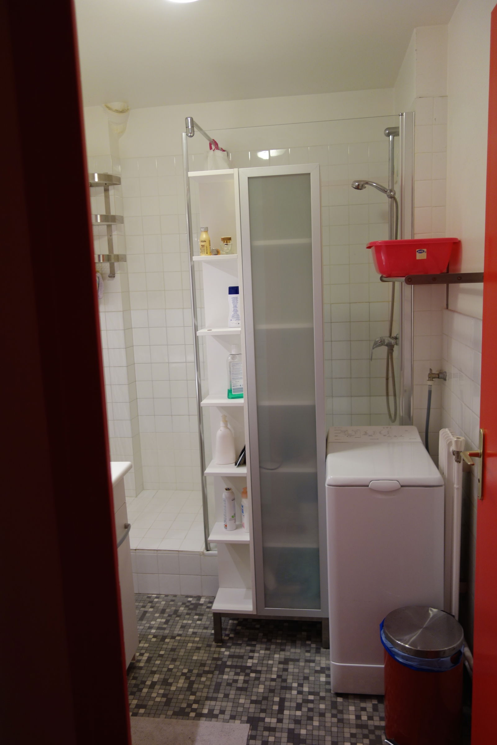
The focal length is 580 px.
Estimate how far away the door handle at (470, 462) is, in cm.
149.1
